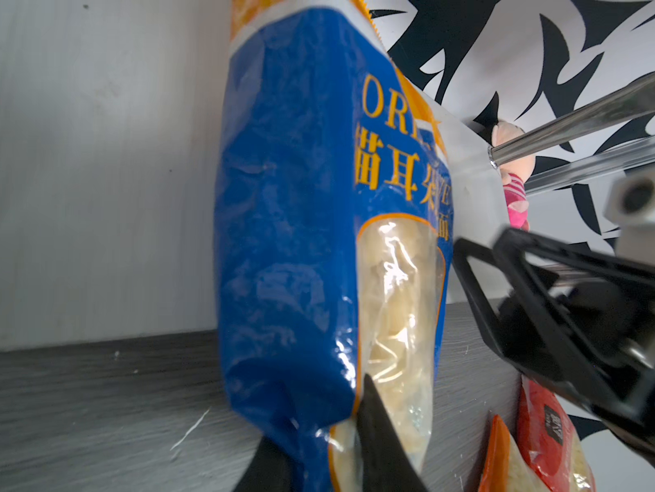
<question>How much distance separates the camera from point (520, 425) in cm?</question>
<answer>41.9cm</answer>
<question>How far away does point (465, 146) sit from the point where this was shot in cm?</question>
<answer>32.5cm</answer>
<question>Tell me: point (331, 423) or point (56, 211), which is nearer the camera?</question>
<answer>point (331, 423)</answer>
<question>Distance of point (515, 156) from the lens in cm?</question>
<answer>36.2cm</answer>
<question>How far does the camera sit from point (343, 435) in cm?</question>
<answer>7.0cm</answer>
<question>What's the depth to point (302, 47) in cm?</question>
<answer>8.2cm</answer>
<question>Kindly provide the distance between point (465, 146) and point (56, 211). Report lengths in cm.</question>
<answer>36.7cm</answer>
